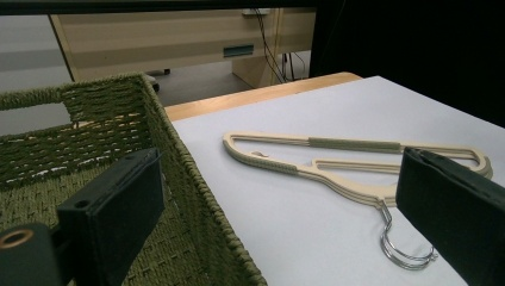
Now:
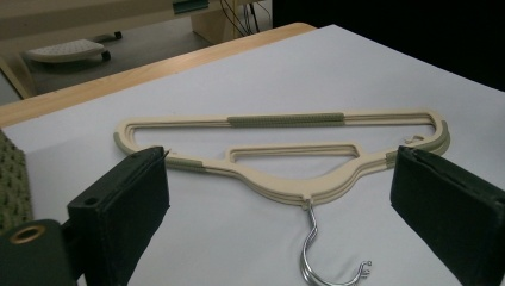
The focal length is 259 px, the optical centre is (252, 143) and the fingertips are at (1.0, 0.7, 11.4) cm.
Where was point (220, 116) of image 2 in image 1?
[301, 136]
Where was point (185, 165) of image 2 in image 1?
[281, 167]
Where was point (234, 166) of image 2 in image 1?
[320, 172]
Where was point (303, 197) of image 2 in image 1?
[378, 198]
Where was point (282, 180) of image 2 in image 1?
[359, 185]
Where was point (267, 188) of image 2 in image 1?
[350, 190]
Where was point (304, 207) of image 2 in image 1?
[378, 207]
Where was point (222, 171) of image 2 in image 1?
[311, 174]
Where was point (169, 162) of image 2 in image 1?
[269, 164]
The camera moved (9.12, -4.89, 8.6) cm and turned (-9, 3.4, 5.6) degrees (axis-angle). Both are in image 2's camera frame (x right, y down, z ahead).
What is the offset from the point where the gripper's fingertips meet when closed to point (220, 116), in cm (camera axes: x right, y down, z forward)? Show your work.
In image 1: (301, 136)
Lens distortion: small
Without the rotation = (301, 136) rotated by (9, -3.4, -5.6) degrees = (283, 91)
Shift in x = 283 − 220 = 63 px
Pixels from centre = 283 − 252 = 31 px
Depth = (focal length × move right − pixels from centre × move ahead) ÷ shift = (259 × 9.12 − 31 × 8.6) ÷ 63 = (2362.08 − 266.6) ÷ 63 = 2095.48 ÷ 63 = 33.3 cm
Right of the camera = (x − centre x) × depth ÷ focal length = (220 − 252) × 33.3 ÷ 259 = -4.1 cm
Down from the camera = (y − centre y) × depth ÷ focal length = (116 − 143) × 33.3 ÷ 259 = -3.5 cm
From the fingertips = (right, down, depth) − fingertips = (-4.1, -3.5, 33.3) − (1.0, 0.7, 11.4) = (-5.1, -4.2, 21.9) cm
If I closed now, would that point be between the fingertips? no
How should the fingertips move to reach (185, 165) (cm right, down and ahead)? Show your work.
In image 1: (281, 167)
Lens distortion: small
Without the rotation = (281, 167) rotated by (9, -3.4, -5.6) degrees = (266, 124)
Shift in x = 266 − 185 = 81 px
Pixels from centre = 266 − 252 = 14 px
Depth = (focal length × move right − pixels from centre × move ahead) ÷ shift = (259 × 9.12 − 14 × 8.6) ÷ 81 = (2362.08 − 120.4) ÷ 81 = 2241.68 ÷ 81 = 27.7 cm
Right of the camera = (x − centre x) × depth ÷ focal length = (185 − 252) × 27.7 ÷ 259 = -7.2 cm
Down from the camera = (y − centre y) × depth ÷ focal length = (165 − 143) × 27.7 ÷ 259 = 2.4 cm
From the fingertips = (right, down, depth) − fingertips = (-7.2, 2.4, 27.7) − (1.0, 0.7, 11.4) = (-8.2, 1.7, 16.3) cm
If I closed now, would that point be between the fingertips? no
